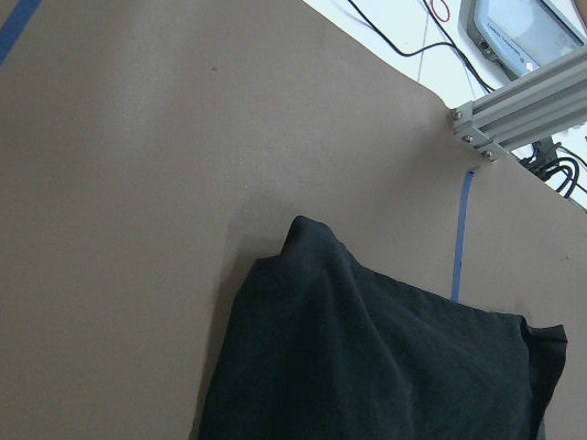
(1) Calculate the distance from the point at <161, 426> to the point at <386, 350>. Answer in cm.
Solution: Around 16.4 centimeters
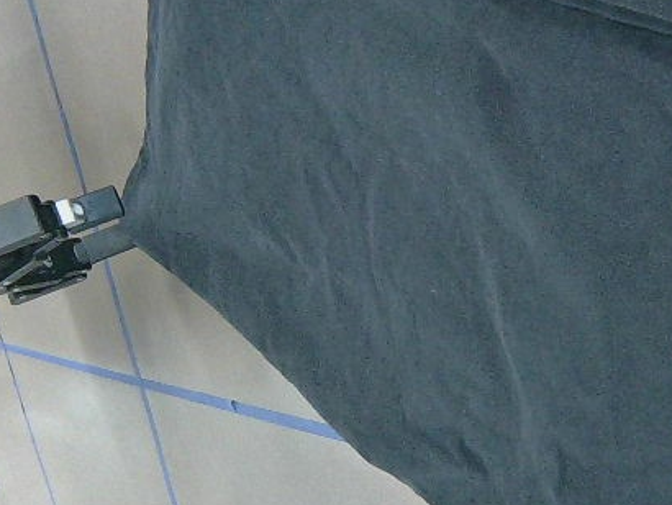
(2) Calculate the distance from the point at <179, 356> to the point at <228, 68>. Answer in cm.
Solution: Around 27.6 centimeters
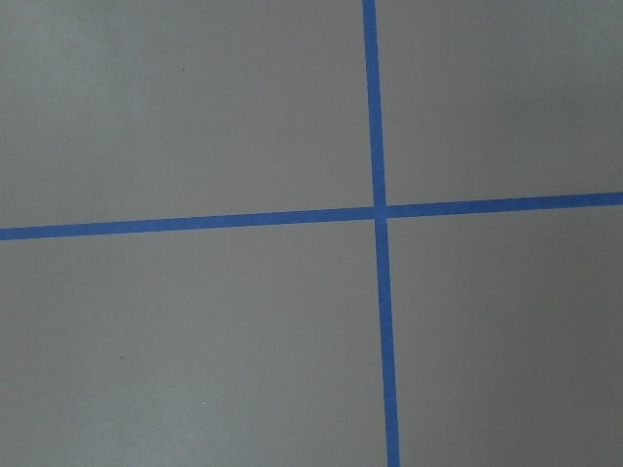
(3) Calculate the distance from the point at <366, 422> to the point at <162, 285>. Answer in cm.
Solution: Around 20.2 centimeters
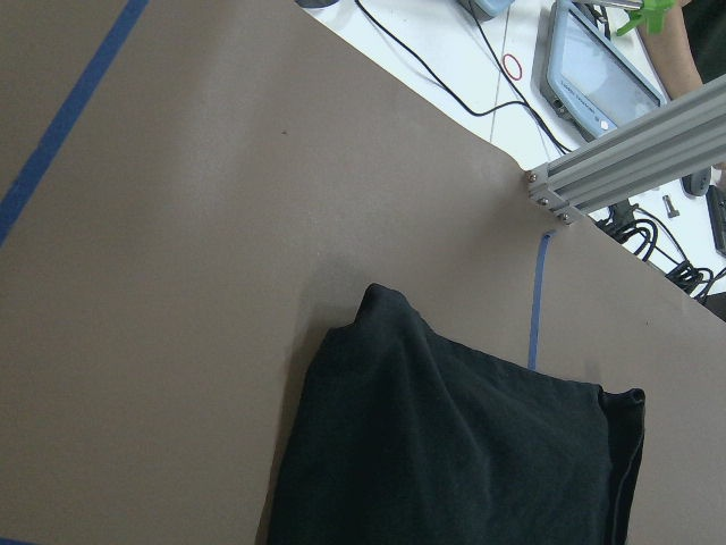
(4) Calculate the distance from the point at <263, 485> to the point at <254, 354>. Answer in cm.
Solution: Around 7.7 centimeters
